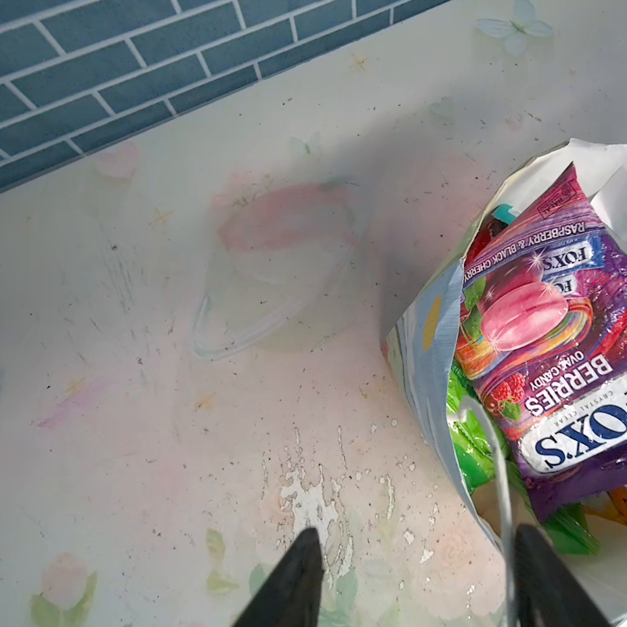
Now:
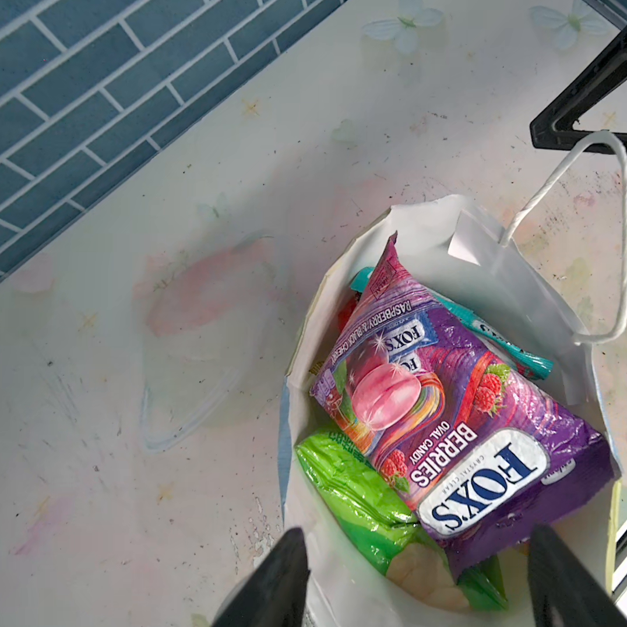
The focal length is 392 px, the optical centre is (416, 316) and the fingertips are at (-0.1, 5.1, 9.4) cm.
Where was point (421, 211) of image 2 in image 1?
[588, 155]
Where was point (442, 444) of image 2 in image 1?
[569, 375]
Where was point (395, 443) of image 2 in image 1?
[518, 366]
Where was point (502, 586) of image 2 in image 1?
[590, 532]
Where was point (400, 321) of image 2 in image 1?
[568, 241]
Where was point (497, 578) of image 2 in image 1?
[585, 525]
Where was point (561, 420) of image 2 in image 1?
out of view
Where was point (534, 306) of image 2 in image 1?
out of view
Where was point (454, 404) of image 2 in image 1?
[598, 334]
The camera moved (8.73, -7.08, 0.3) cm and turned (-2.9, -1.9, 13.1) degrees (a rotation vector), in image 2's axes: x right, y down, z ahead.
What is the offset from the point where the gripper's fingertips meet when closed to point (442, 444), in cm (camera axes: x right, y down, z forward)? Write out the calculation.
Same point in image 1: (569, 375)
Lens distortion: small
With the camera's turn undone = (569, 375) rotated by (2.9, 1.9, -13.1) degrees = (591, 318)
Disparity in x = 591 - 442 = 149 px
Pixels from centre = 591 - 416 = 175 px
Depth = (focal length * move right - pixels from centre * move ahead) / disparity = (392 * 8.73 - 175 * 0.3) / 149 = (3422.16 - 52.5) / 149 = 3369.66 / 149 = 22.6 cm
Right of the camera: about 1.5 cm
Down from the camera: about 6.8 cm
Offset = (right, down, depth) - fingertips = (1.5, 6.8, 22.6) - (-0.1, 5.1, 9.4) = (1.6, 1.7, 13.2) cm
Between the fingers? no
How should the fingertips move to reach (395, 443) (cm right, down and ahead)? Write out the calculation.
Same point in image 1: (518, 366)
Lens distortion: small
With the camera's turn undone = (518, 366) rotated by (2.9, 1.9, -13.1) degrees = (538, 321)
Disparity in x = 538 - 395 = 143 px
Pixels from centre = 538 - 416 = 122 px
Depth = (focal length * move right - pixels from centre * move ahead) / disparity = (392 * 8.73 - 122 * 0.3) / 143 = (3422.16 - 36.6) / 143 = 3385.56 / 143 = 23.7 cm
Right of the camera: about -1.2 cm
Down from the camera: about 7.1 cm
Offset = (right, down, depth) - fingertips = (-1.2, 7.1, 23.7) - (-0.1, 5.1, 9.4) = (-1.1, 2.0, 14.3) cm
Between the fingers? no
